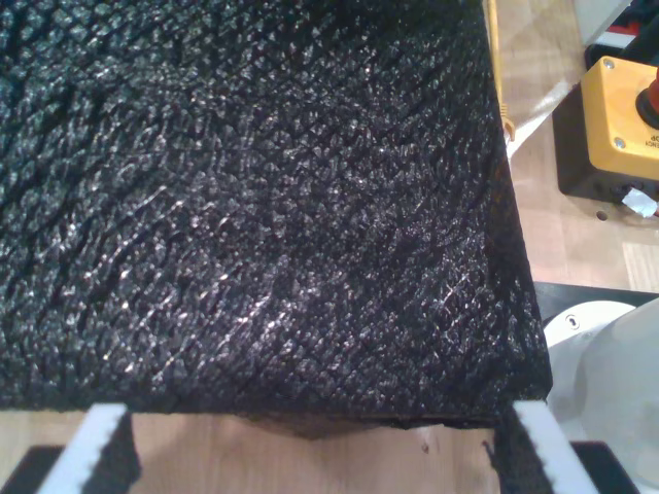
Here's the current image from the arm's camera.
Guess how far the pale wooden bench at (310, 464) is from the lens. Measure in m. 0.316 meters
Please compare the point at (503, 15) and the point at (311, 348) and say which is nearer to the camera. The point at (311, 348)
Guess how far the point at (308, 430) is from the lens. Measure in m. 0.307 meters
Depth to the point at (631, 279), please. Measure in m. 0.402 meters
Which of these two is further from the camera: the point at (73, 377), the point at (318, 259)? The point at (318, 259)
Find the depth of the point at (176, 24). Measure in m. 0.296 meters
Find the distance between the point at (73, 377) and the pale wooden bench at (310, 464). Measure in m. 0.139 meters
